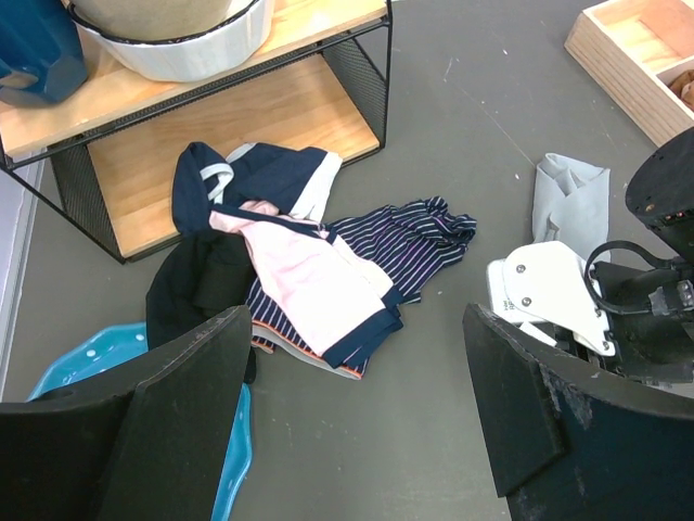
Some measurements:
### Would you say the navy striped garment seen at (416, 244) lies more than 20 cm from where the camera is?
Yes.

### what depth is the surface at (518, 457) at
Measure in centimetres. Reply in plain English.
The surface at (518, 457) sits about 9.8 cm away.

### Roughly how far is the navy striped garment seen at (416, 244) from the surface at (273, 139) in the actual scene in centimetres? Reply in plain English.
It comes to 19.7 cm.

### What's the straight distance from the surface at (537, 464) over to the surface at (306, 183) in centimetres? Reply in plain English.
Somewhere around 36.2 cm.

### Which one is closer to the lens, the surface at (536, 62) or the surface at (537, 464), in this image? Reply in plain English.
The surface at (537, 464), it seems.

